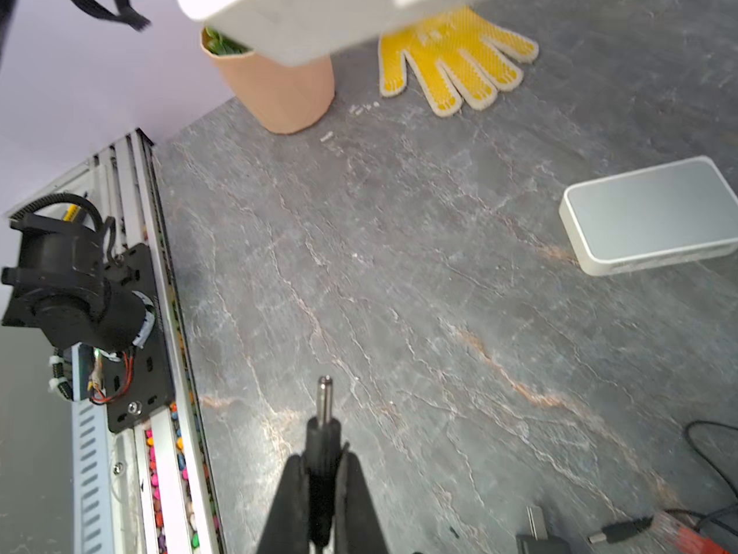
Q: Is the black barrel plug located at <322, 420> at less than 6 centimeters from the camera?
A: No
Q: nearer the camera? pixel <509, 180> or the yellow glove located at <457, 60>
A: Pixel <509, 180>
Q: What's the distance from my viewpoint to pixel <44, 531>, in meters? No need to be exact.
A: 0.34 meters
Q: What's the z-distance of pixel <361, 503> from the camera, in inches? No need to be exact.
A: 3 inches
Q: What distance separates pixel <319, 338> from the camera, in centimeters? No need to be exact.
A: 36 centimeters
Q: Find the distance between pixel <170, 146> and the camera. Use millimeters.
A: 524 millimeters
